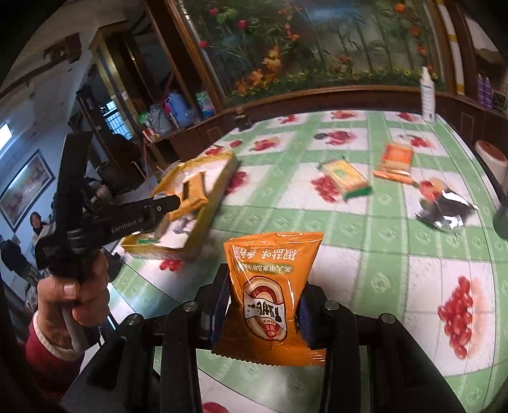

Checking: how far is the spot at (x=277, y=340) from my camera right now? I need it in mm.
88 millimetres
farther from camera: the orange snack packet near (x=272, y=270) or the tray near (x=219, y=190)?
the tray
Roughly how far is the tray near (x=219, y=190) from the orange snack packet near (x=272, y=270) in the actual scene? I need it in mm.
291 millimetres
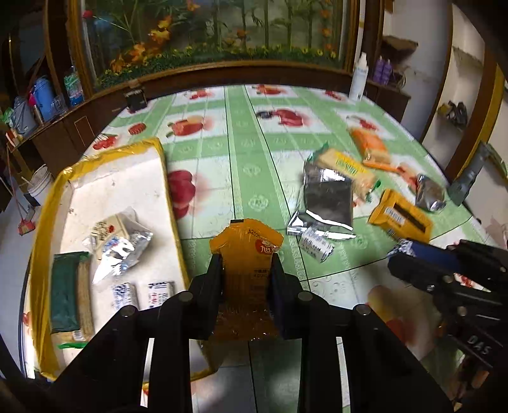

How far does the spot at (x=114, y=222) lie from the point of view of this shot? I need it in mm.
155 millimetres
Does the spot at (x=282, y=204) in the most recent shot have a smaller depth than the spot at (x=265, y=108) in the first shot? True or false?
true
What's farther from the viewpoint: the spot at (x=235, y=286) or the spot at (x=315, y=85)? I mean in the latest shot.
the spot at (x=315, y=85)
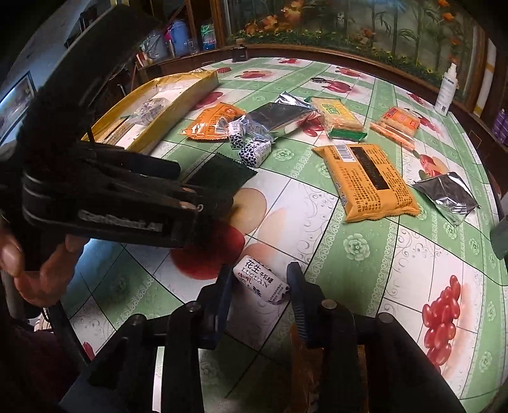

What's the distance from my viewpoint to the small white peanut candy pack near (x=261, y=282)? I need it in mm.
106 millimetres
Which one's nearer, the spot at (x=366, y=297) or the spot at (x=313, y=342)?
the spot at (x=313, y=342)
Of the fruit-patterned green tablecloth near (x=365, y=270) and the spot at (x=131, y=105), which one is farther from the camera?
the spot at (x=131, y=105)
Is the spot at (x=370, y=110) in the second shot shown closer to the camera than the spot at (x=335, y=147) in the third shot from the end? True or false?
false
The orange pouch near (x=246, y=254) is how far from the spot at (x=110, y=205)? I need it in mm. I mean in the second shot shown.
211 millimetres
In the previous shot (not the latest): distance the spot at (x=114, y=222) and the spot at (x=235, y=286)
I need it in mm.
130 millimetres
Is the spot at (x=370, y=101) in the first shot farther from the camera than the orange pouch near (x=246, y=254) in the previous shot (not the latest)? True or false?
true
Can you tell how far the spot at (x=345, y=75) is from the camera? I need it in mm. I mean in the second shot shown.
997 millimetres
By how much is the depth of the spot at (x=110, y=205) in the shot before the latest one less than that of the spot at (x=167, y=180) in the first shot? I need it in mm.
249 millimetres
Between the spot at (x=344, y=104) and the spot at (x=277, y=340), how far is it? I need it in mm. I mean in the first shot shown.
1334 millimetres
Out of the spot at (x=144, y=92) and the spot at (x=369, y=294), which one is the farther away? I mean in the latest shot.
the spot at (x=144, y=92)
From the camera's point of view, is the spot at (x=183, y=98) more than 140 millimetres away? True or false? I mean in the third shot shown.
true
